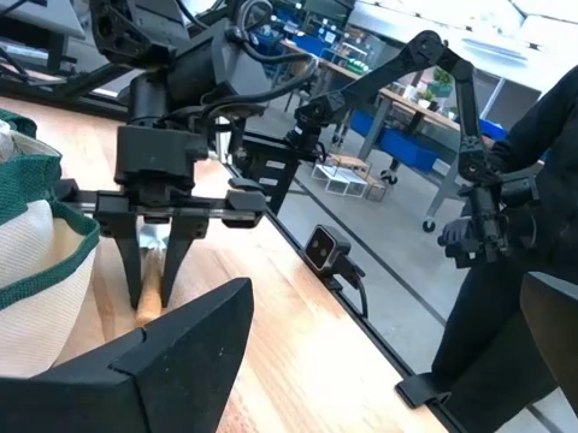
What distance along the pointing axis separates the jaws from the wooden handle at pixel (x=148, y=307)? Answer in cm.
16.5 cm
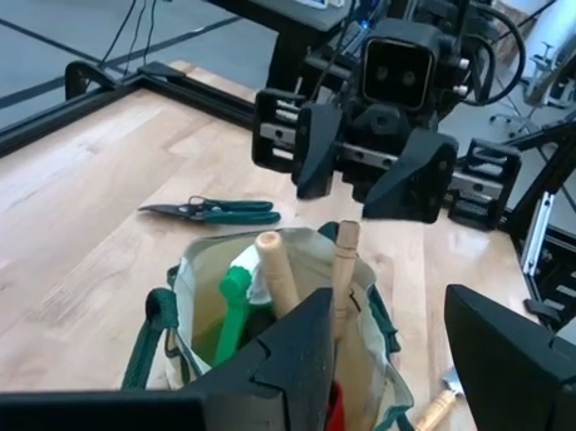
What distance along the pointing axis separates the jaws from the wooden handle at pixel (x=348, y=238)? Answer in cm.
18.5 cm
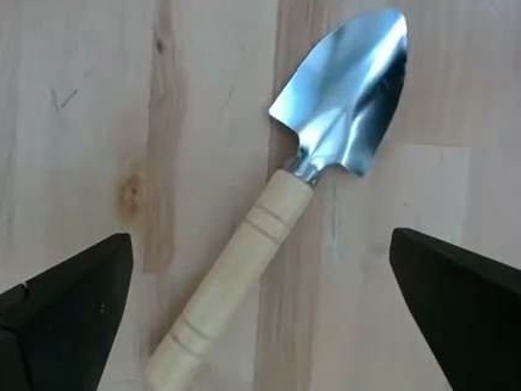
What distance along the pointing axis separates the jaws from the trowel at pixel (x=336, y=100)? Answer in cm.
5.6 cm
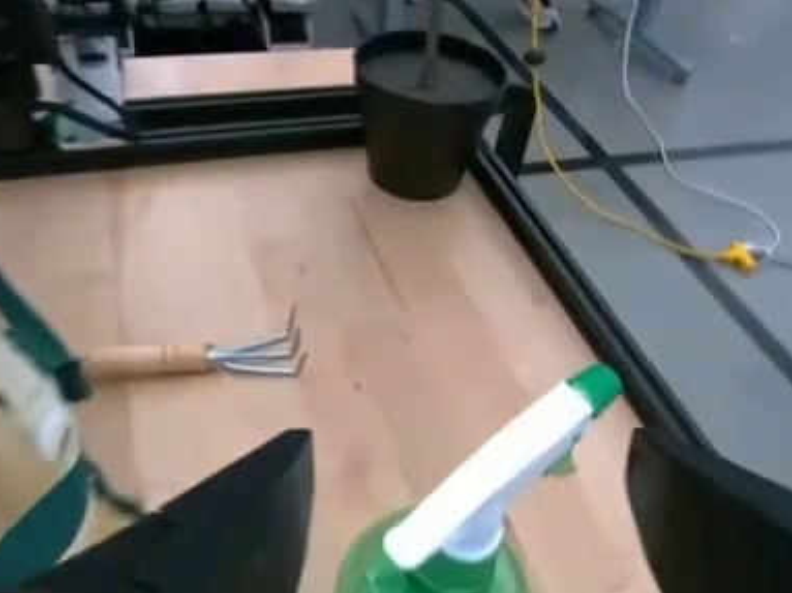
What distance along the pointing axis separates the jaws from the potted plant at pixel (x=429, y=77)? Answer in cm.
44.2 cm
